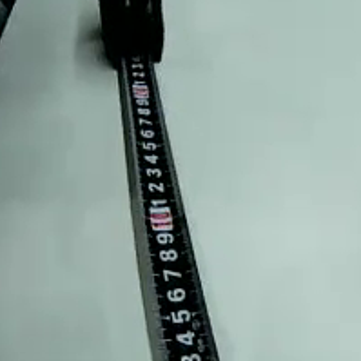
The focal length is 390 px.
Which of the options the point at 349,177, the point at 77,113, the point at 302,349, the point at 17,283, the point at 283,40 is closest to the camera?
the point at 302,349

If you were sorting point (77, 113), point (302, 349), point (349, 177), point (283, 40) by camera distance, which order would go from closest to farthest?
point (302, 349), point (349, 177), point (77, 113), point (283, 40)

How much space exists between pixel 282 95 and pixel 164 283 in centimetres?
14.7

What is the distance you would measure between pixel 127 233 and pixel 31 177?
0.238ft

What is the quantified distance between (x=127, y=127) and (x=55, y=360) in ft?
0.45

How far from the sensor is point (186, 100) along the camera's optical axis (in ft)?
0.80

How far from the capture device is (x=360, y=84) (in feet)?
0.81

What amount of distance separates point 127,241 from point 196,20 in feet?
0.65

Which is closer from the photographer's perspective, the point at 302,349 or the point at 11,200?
the point at 302,349

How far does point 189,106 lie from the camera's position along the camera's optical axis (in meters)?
0.24

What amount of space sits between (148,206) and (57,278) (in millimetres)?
59

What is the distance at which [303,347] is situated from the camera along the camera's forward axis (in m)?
0.15

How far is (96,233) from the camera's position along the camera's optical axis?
0.19 meters

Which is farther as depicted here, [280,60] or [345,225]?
[280,60]

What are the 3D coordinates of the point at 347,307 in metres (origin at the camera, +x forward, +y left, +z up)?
(0.161, -0.078, -0.060)

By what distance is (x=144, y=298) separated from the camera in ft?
0.56

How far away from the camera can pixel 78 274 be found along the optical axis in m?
0.18

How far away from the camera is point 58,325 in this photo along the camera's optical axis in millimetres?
165

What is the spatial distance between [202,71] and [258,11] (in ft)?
0.32

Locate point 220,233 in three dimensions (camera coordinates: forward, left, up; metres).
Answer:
(0.189, -0.020, -0.026)

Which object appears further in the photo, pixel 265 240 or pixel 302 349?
pixel 265 240

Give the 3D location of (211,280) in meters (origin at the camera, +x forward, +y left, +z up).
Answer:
(0.175, -0.014, -0.047)

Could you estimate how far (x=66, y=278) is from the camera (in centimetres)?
17.9
